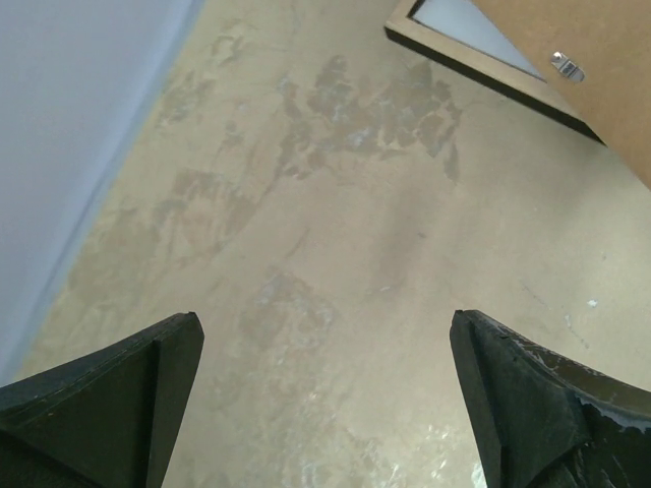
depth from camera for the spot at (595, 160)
0.325 m
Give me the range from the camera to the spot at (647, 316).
0.296 m
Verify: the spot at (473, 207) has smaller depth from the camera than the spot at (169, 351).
no
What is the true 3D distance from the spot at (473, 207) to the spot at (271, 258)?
0.184 m
